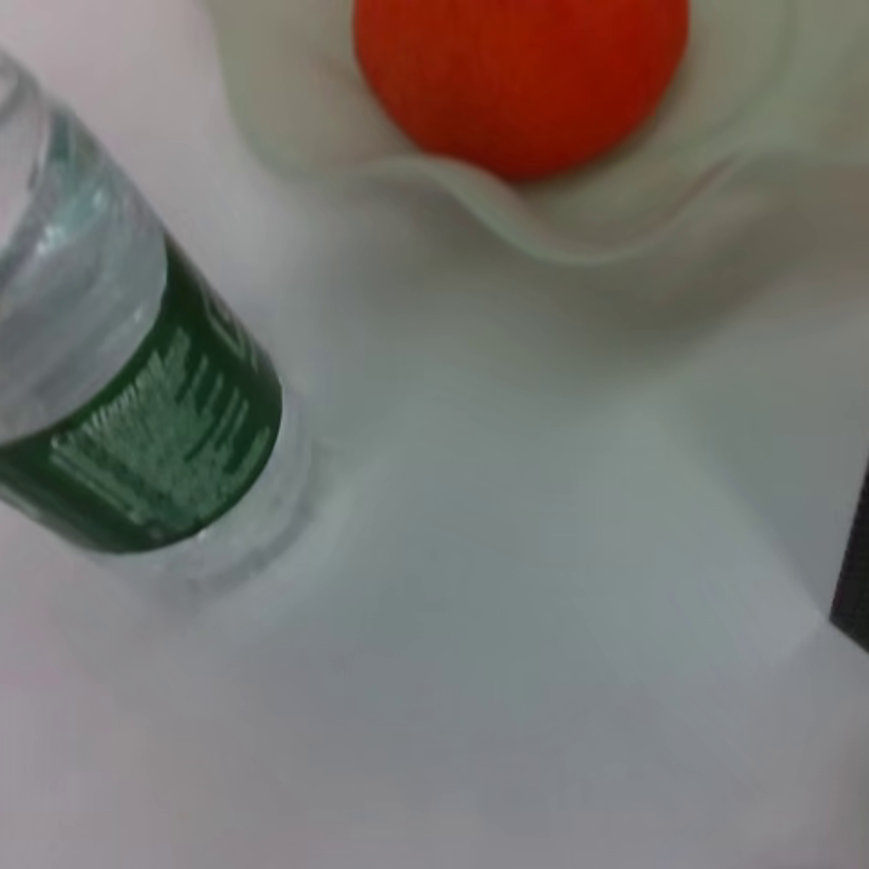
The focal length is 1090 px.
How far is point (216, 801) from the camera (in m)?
0.230
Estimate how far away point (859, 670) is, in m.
0.221
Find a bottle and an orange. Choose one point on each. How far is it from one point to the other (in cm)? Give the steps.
Bottle: at (127, 415), depth ≈ 18.8 cm
Orange: at (522, 89), depth ≈ 25.4 cm
Gap across the image ≈ 10.1 cm
Depth gap = 25.4 - 18.8 = 6.6 cm
Distance = sqrt(gap across the image^2 + depth gap^2) = sqrt(10.1^2 + 6.6^2) = 12.1 cm
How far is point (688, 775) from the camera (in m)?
0.217
